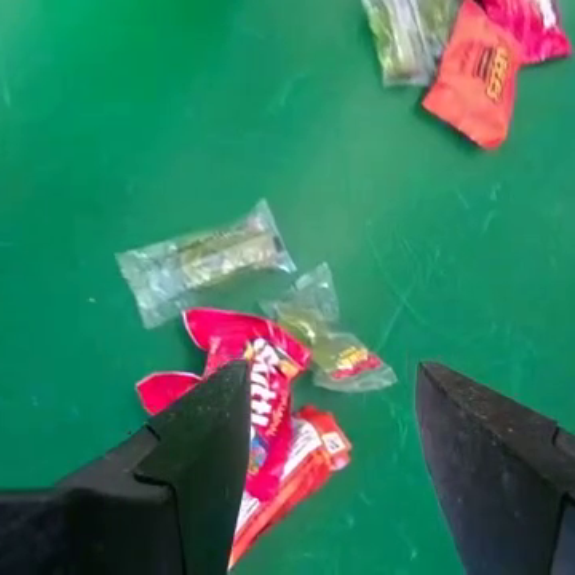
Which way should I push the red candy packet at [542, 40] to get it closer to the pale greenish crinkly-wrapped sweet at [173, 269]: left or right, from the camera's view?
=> left
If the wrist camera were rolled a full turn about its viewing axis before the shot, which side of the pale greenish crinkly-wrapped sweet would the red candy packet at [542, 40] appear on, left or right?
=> right
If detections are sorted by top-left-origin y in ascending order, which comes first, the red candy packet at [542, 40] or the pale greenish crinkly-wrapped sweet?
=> the red candy packet
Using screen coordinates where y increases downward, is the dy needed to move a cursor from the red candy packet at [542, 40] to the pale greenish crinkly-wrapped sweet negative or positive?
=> positive
